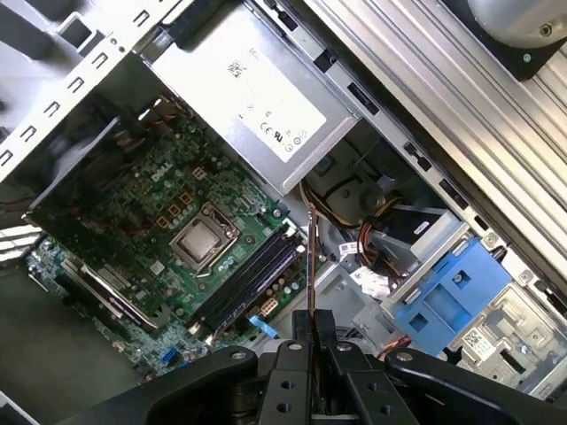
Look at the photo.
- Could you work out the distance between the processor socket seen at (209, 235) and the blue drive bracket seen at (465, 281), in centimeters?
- About 25.4 centimeters.
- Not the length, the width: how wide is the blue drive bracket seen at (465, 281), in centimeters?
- Somewhere near 4.4 centimeters.
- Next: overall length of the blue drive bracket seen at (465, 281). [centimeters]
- I'd say 8.1 centimeters.
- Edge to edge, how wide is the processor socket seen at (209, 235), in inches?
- My estimate is 2.6 inches.
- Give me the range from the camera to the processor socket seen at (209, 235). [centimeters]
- It's 38.6 centimeters away.
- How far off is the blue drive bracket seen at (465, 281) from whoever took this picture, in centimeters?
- The depth is 25.1 centimeters.
